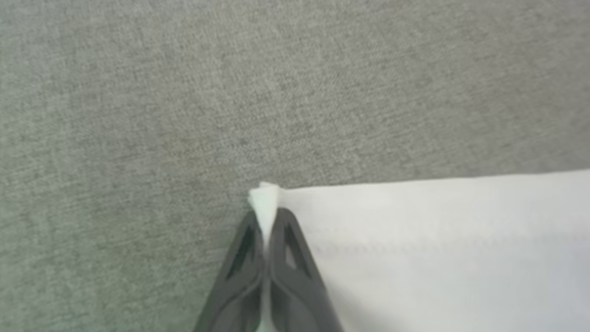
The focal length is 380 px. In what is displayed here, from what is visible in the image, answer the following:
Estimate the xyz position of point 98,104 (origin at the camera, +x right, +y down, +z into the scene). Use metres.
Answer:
(-0.049, -0.015, 0.092)

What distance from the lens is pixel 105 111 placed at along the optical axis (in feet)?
0.301

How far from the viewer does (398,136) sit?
0.327 feet

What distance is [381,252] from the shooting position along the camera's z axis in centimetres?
9.7

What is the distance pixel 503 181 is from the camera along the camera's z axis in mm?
101

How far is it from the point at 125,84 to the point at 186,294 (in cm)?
5.5

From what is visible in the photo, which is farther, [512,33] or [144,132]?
[512,33]

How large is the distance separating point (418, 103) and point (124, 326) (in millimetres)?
89

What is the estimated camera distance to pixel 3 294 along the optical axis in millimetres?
73

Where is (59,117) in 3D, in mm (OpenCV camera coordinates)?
(-58, -12, 90)

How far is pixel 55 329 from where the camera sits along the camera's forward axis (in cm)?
7.2

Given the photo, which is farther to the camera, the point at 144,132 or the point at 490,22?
the point at 490,22

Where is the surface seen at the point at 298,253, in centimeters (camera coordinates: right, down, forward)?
(0.1, 2.0, 8.5)

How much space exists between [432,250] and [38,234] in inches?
3.74

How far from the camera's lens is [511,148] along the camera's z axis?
0.336 ft

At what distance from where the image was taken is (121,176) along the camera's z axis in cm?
8.6

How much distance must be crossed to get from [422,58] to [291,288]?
72 millimetres

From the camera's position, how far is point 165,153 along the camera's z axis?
0.294 feet

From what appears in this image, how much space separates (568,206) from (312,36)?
0.082m

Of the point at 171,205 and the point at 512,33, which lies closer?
the point at 171,205

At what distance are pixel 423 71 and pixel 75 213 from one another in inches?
3.72
